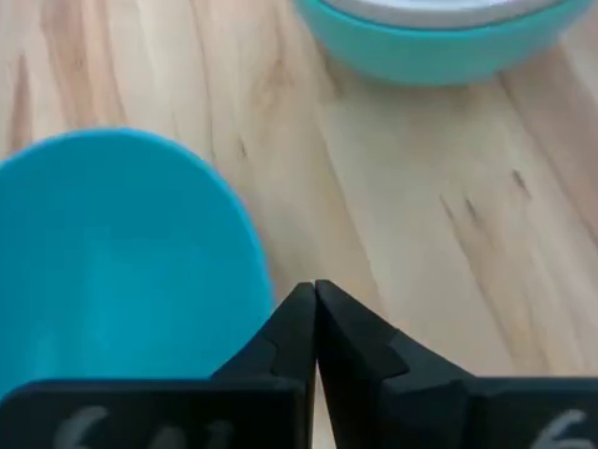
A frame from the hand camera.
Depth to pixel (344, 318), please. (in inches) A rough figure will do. Looks like 3 inches.
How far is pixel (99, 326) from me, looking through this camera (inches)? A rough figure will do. Close to 7 inches.
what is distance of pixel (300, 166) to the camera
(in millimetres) 219 millimetres.
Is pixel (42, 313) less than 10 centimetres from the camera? no
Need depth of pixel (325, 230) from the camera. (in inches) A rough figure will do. 8 inches or so.
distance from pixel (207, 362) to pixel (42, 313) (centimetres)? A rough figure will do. 8 centimetres
